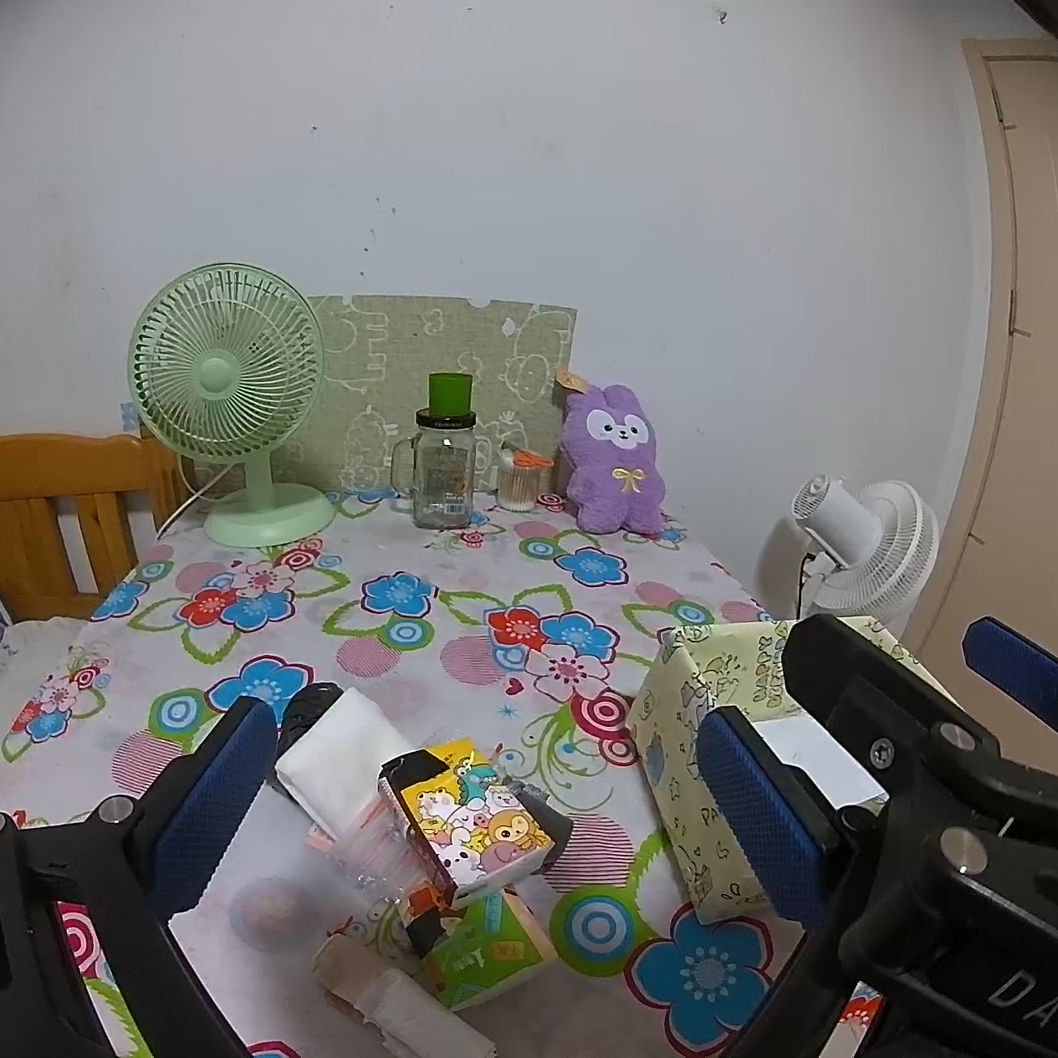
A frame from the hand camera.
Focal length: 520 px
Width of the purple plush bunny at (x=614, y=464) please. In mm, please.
Maybe 130 millimetres.

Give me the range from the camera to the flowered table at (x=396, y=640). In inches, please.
Somewhere near 17.0 inches.

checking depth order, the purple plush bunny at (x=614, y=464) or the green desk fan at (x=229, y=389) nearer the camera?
That would be the green desk fan.

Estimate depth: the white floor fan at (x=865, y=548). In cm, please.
It's roughly 68.6 centimetres from the lens.

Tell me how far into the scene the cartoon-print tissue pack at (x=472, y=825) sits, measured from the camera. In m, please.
That's 0.202 metres.

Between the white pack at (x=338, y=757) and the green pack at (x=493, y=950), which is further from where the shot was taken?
I'd go with the white pack.

